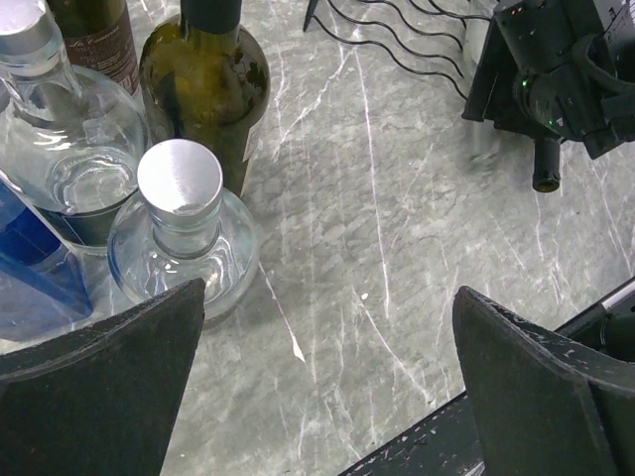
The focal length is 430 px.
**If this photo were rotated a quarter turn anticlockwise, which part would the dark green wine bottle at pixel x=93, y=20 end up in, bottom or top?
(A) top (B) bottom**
B

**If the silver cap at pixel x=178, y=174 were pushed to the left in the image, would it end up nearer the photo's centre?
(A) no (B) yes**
A

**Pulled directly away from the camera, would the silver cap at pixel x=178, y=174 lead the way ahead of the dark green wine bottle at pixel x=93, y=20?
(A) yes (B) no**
B

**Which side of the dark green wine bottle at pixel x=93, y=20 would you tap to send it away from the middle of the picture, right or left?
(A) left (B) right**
B

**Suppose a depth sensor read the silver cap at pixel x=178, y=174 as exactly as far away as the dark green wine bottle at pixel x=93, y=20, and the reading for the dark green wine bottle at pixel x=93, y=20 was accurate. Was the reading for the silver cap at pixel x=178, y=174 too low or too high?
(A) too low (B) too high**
B

